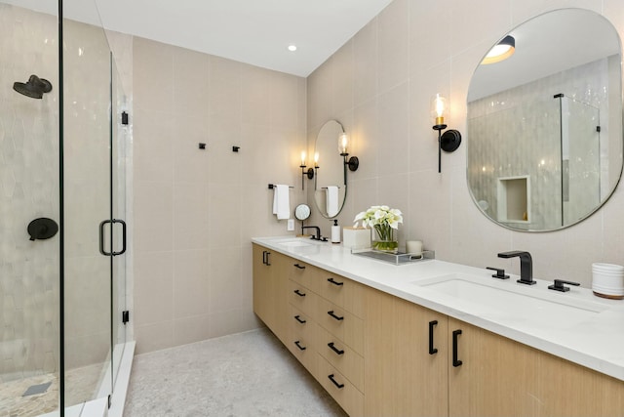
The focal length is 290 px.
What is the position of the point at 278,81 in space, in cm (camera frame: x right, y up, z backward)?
(-35, 132, -307)

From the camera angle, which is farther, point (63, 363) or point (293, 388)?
point (293, 388)

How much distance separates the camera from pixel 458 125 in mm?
1619

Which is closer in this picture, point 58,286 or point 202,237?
point 58,286

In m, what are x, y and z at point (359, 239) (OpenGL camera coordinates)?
(0.33, -0.22, -2.08)

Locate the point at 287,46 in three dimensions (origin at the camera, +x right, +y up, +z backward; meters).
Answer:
(-0.22, 1.44, -2.62)

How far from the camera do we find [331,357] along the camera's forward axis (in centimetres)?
162

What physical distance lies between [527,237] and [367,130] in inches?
53.1

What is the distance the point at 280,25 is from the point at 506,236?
7.16 ft

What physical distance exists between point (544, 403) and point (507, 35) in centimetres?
150

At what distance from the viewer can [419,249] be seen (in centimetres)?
175

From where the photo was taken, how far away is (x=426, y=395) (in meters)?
1.04

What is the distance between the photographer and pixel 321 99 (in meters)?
2.94

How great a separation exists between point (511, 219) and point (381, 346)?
0.85 metres

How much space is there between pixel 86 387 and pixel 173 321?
3.70 feet

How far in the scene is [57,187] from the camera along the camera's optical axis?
46.2 inches

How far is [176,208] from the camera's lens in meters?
2.58

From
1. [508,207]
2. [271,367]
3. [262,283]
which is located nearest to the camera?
[508,207]

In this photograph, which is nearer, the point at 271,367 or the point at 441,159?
the point at 441,159

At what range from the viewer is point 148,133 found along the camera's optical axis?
2.48 metres

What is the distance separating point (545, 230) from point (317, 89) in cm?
239

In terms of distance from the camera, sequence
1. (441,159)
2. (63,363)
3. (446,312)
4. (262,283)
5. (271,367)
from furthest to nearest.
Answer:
(262,283) → (271,367) → (441,159) → (63,363) → (446,312)

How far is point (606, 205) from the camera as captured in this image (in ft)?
3.59
